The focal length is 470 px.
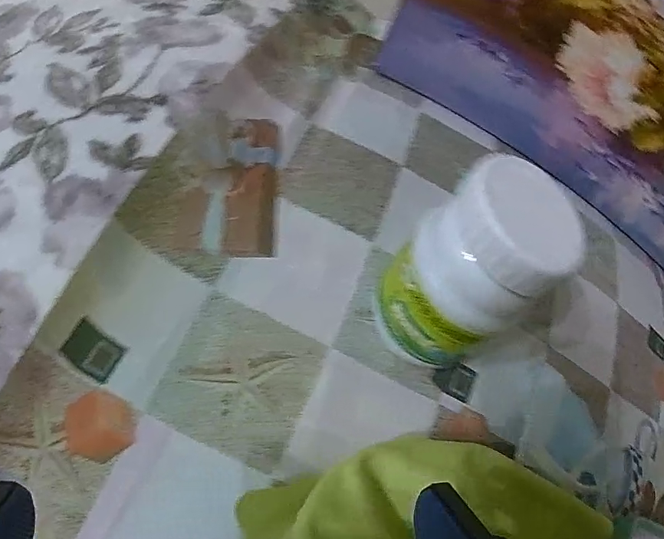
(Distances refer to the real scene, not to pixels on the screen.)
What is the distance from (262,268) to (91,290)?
0.082m

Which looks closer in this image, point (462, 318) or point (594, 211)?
point (462, 318)

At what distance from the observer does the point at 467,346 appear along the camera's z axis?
0.629 ft

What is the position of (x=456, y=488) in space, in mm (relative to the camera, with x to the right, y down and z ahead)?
(49, 76, 154)

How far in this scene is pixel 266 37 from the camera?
281 millimetres

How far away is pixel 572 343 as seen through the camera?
26.8 centimetres

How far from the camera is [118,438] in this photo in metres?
0.168

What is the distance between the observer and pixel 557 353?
26.0cm

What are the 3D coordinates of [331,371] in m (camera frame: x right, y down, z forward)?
(0.000, 0.046, 0.213)

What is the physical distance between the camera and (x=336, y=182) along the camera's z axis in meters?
0.267

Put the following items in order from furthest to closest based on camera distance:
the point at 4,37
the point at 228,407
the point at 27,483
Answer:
the point at 4,37 > the point at 228,407 > the point at 27,483

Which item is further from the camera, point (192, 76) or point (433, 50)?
point (433, 50)

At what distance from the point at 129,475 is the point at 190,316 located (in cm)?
7.6

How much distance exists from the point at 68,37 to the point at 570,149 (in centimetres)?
37.8

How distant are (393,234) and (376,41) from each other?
198mm

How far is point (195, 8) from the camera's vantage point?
32.8 centimetres

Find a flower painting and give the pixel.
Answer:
[630,43]

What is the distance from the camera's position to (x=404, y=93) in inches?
13.11
